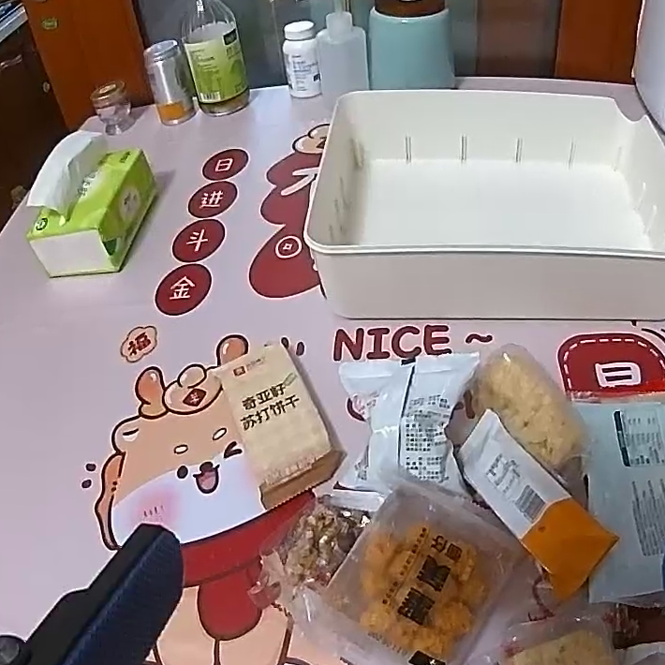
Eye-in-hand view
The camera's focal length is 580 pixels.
### Distance between the teal canister at pixel (x=407, y=26) and the beige cracker packet at pixel (x=282, y=433) please
Answer in cm.
around 50.0 centimetres

